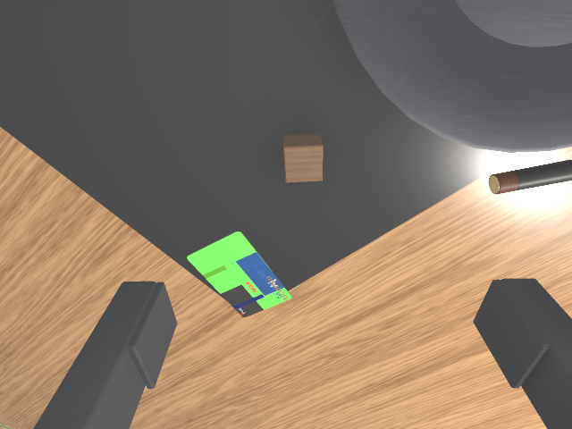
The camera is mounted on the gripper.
The straight-line distance between the battery at pixel (531, 177) and the spot at (471, 91) is 7.9 cm.
Looking through the camera, the spot at (368, 110) is about 19.8 cm away.
In this image, the depth of the block at pixel (303, 157) is roughly 19.0 cm.
The image puts the battery at pixel (531, 177) at a depth of 21.0 cm.
The estimated depth of the spot at (81, 336) from the camera is 31.7 cm.
Comparing the spot at (328, 168) and the card at pixel (239, 274), the smaller distance from the camera belongs to the spot at (328, 168).
